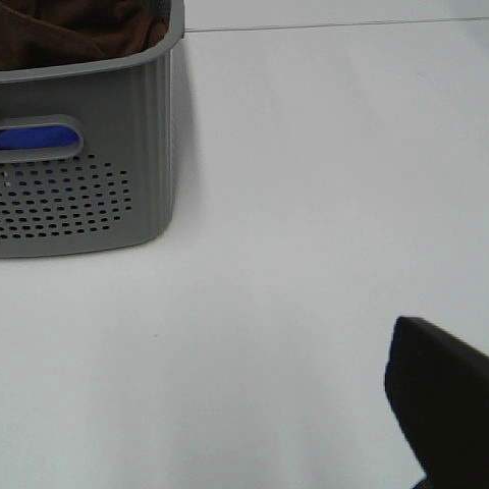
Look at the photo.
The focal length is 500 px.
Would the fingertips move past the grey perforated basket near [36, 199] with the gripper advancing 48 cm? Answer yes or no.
Yes.
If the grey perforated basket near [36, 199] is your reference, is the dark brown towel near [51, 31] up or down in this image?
up
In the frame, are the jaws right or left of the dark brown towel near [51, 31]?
right
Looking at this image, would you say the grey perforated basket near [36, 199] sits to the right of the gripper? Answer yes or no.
No.
